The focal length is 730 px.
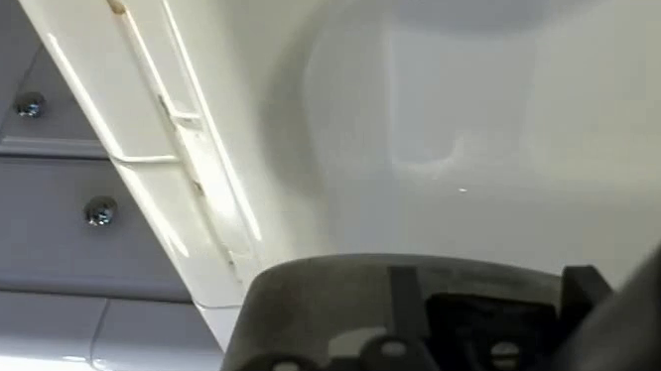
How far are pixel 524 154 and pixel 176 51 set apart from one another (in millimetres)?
414

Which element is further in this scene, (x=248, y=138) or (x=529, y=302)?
(x=248, y=138)

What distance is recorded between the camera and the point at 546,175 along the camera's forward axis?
2.099 feet

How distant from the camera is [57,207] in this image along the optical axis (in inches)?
26.98

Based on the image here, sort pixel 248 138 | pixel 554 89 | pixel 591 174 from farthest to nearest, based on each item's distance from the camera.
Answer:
pixel 591 174
pixel 554 89
pixel 248 138

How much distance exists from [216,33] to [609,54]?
364 mm

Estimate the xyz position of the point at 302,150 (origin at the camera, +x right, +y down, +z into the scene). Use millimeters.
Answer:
(-13, -17, 353)

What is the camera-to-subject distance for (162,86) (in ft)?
1.00

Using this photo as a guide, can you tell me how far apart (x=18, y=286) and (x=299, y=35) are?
46.8 centimetres

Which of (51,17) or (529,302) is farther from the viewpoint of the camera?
(51,17)

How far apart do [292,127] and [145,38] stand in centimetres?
8.0

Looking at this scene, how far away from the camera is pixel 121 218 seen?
66.8 centimetres

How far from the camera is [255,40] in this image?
277 millimetres

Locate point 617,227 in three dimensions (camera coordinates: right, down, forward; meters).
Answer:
(0.257, 0.038, 0.637)

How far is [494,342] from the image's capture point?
0.15m

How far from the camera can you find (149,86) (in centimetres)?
30.6

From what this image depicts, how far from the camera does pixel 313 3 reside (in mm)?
267

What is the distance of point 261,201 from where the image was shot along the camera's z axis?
0.37 metres

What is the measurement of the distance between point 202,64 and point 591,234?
46.1 cm

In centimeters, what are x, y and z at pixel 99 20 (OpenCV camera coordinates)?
(-8.4, -6.0, 27.6)

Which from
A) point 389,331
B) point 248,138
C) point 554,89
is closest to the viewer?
point 389,331

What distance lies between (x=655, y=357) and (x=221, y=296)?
393 mm

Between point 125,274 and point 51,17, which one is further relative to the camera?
point 125,274
